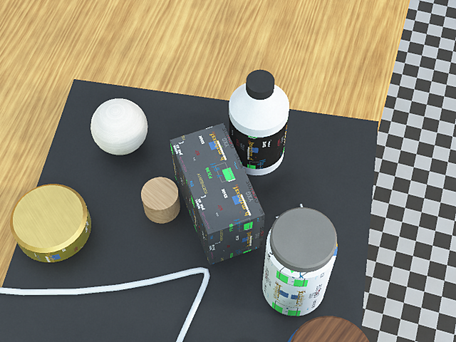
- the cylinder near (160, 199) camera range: 81 cm
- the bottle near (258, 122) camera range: 77 cm
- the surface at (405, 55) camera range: 205 cm
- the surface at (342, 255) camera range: 81 cm
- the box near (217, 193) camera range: 76 cm
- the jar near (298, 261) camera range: 66 cm
